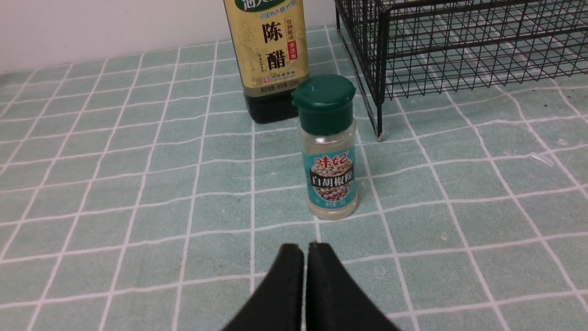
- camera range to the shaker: 26 cm
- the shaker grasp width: 3 cm
